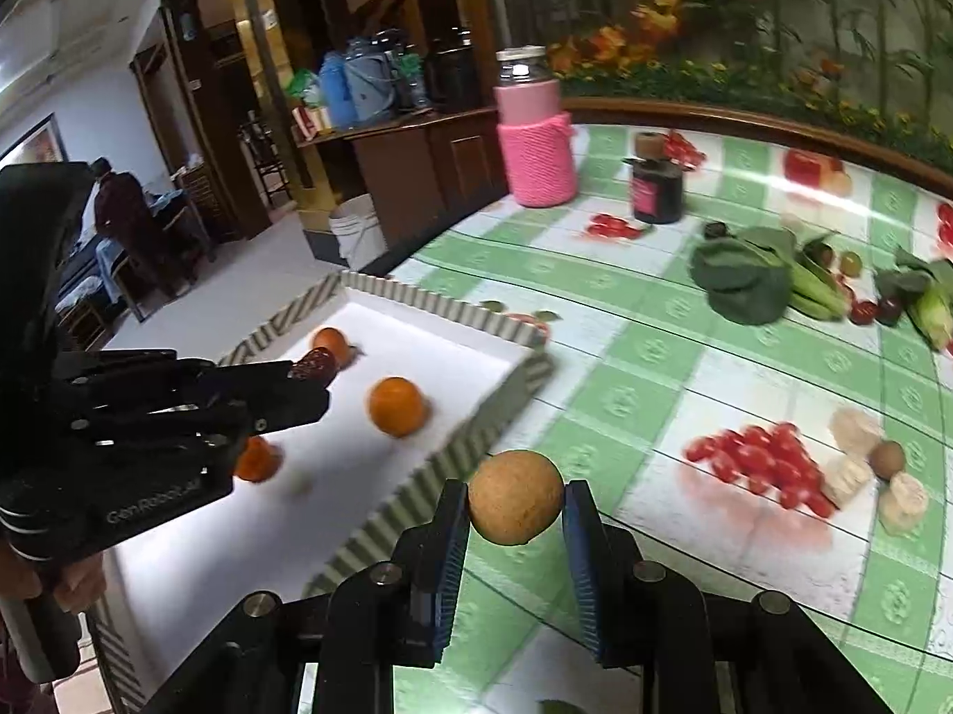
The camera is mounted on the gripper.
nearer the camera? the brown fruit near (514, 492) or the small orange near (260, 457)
brown fruit
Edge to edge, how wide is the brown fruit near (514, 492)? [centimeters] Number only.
2.5
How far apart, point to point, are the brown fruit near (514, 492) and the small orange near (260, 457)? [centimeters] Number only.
20.4
